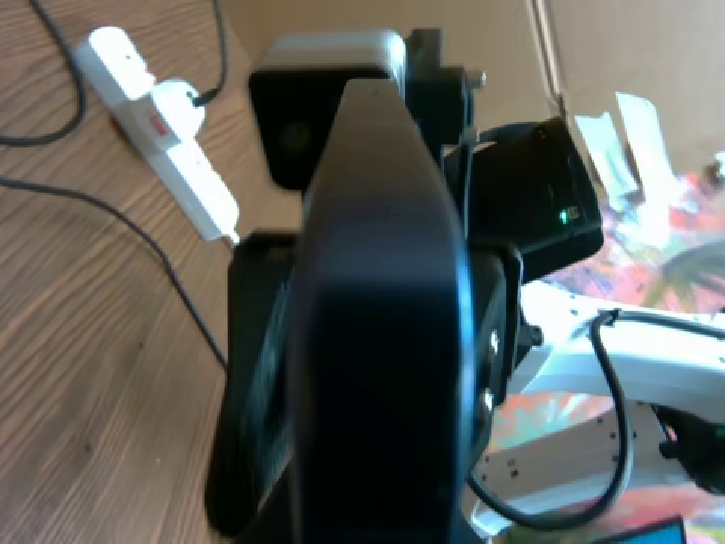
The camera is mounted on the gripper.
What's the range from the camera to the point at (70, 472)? The depth is 29.0 cm.
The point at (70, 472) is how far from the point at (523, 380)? approx 27.5 cm
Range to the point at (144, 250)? Somewhere near 41.1 cm.
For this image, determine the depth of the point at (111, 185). About 39.8 cm from the camera.
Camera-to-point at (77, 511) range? About 28.7 cm.
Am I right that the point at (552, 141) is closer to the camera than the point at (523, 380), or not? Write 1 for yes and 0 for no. 1
